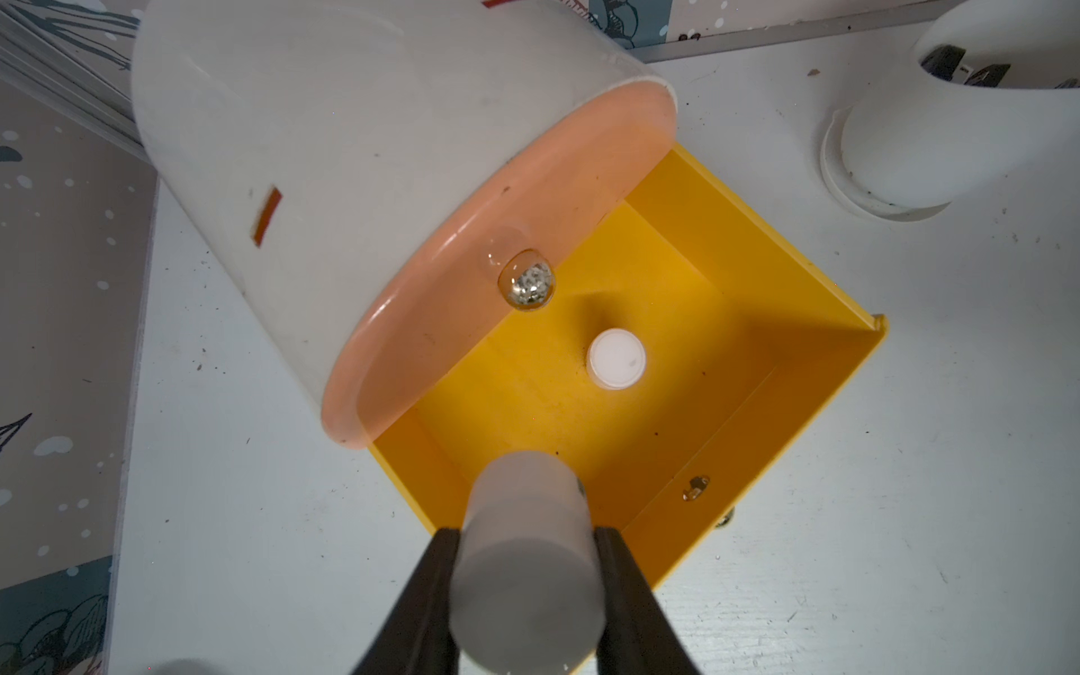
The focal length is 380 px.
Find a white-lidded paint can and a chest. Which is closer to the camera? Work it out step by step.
White-lidded paint can: pixel (529, 590), depth ≈ 7.2 cm
Chest: pixel (320, 145), depth ≈ 12.3 cm
Comparison: 7.2 < 12.3
Closer to the camera: white-lidded paint can
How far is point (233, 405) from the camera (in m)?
0.38
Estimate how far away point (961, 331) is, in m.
0.33
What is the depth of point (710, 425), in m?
0.24
